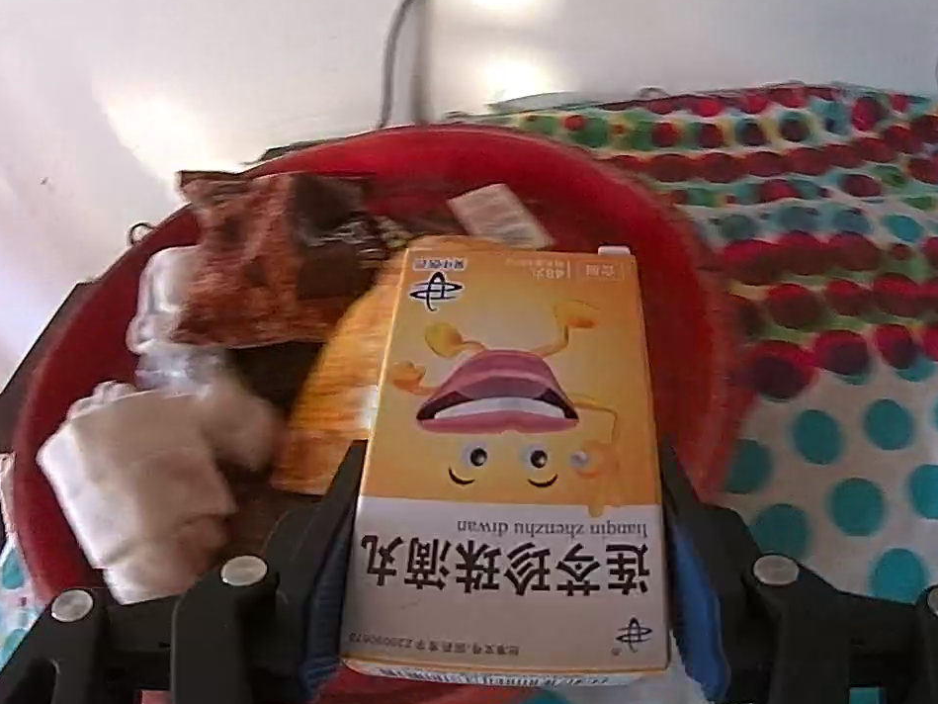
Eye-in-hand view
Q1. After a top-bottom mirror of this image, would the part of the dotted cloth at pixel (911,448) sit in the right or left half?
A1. right

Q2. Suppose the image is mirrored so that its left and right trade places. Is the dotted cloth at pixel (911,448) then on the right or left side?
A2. left

